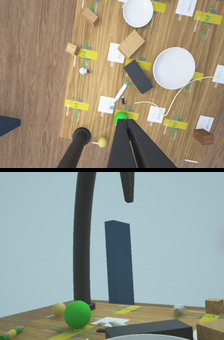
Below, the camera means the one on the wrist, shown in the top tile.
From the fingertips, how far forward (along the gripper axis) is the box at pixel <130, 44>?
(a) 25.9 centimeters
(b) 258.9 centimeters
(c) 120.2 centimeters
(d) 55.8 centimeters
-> (a)
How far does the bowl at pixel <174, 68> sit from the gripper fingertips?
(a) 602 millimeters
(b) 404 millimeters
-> (b)
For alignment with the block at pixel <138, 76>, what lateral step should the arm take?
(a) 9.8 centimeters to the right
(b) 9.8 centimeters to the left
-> (a)
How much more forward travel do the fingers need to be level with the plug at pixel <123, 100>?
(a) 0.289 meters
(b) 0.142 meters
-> (a)
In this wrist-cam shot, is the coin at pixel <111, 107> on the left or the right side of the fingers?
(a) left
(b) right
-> (a)
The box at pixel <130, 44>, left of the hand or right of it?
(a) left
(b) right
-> (b)
